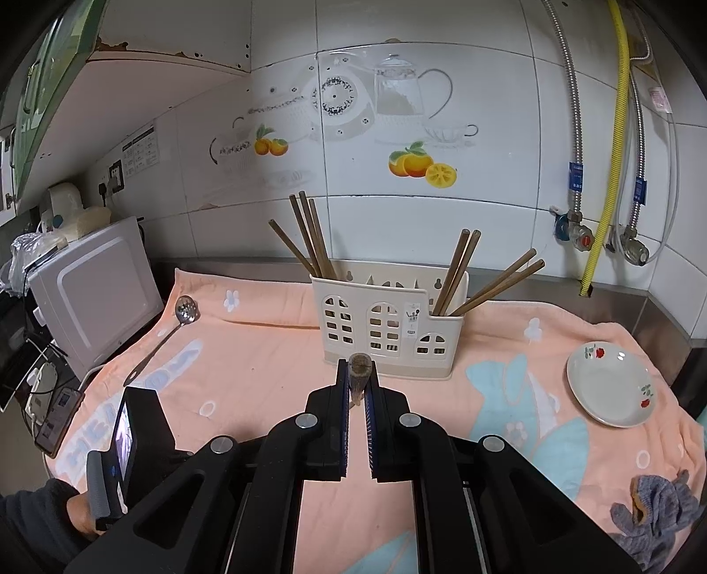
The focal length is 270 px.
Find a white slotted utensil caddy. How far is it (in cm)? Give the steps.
Pixel: (376, 311)
Opposite edges: (318, 314), (461, 324)
Apparent span = sqrt((461 - 318)**2 + (324 - 314)**2) = 143 px
Physical span ~ 18.5 cm
Depth = focal length * physical span / apparent span = 270 * 18.5 / 143 = 34.9 cm
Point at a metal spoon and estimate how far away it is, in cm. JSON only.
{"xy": [185, 309], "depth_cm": 51.1}
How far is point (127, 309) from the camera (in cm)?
44.1
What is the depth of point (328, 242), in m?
0.45
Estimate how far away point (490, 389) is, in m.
0.33
